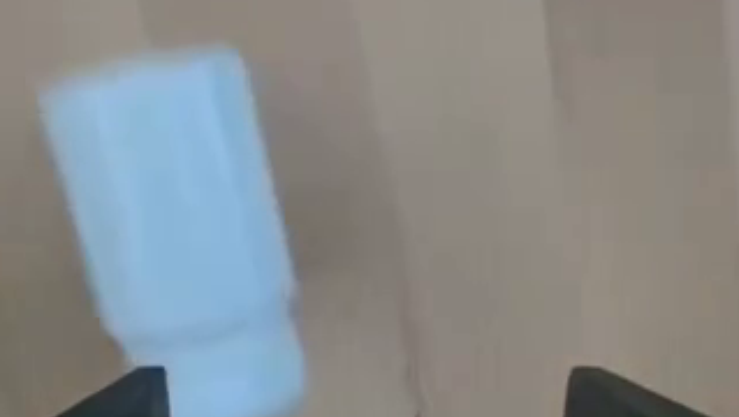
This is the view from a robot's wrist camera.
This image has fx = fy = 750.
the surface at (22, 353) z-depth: 160mm
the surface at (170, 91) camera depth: 150mm
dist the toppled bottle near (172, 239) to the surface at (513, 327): 90mm
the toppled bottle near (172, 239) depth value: 151mm
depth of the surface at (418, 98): 181mm
